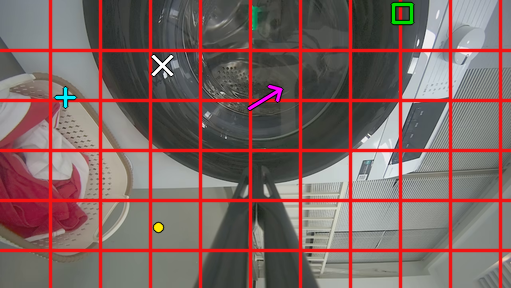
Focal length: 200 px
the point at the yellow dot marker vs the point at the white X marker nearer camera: point at the white X marker
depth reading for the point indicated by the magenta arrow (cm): 40.2
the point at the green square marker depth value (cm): 26.2
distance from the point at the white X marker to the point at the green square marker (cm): 38.7
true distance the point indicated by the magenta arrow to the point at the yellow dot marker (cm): 76.8
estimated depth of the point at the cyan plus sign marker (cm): 34.8
